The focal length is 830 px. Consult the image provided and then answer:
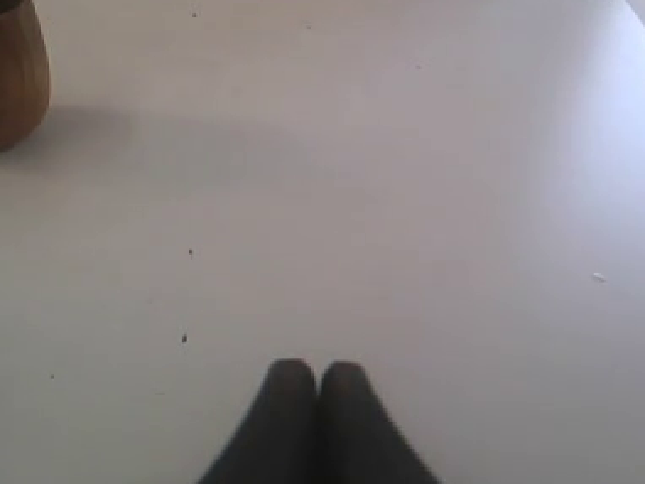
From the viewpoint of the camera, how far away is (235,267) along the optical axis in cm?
38.6

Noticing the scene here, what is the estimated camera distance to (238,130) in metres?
0.49

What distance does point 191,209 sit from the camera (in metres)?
0.42

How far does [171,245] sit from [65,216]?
5.6 centimetres

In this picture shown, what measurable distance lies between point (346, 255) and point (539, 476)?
0.14 metres

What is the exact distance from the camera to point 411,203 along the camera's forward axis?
0.44 meters

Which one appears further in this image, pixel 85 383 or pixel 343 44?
pixel 343 44

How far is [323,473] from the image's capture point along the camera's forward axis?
96mm

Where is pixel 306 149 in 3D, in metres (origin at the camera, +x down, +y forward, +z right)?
(-0.053, 0.476, -0.009)

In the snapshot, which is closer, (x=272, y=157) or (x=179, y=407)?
(x=179, y=407)

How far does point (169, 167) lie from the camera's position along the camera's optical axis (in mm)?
448

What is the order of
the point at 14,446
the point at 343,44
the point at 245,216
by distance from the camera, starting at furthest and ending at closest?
1. the point at 343,44
2. the point at 245,216
3. the point at 14,446

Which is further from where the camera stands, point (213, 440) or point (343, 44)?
point (343, 44)

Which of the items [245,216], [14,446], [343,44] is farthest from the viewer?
[343,44]

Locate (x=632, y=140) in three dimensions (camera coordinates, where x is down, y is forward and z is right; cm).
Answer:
(-6.2, 51.5, 19.0)

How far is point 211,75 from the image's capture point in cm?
54.2

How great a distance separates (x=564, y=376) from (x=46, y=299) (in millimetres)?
221

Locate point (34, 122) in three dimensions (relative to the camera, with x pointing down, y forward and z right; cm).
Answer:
(-6.5, 44.5, -15.5)

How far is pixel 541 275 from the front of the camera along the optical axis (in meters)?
0.40

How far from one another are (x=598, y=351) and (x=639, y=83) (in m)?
0.29

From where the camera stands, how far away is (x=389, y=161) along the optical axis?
47.3 centimetres

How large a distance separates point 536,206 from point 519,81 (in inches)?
6.02

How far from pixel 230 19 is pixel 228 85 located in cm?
10.9
